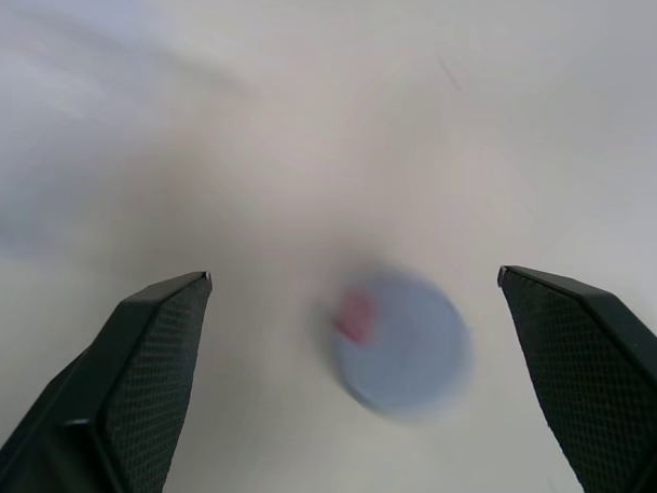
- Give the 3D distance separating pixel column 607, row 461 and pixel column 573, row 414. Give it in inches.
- 0.4 inches
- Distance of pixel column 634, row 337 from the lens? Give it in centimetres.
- 6.4 centimetres
